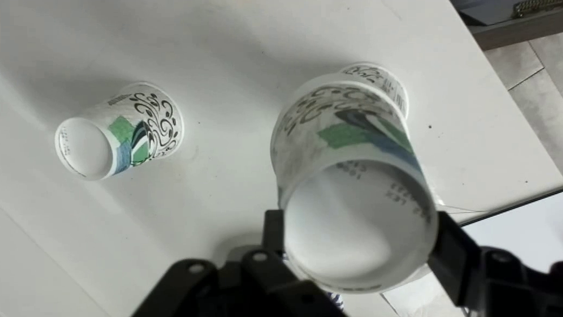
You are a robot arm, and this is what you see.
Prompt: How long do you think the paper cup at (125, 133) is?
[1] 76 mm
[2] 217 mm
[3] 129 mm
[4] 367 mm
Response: 3

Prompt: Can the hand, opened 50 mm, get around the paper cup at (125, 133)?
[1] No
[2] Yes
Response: 1

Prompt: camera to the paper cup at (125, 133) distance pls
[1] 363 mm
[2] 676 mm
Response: 1

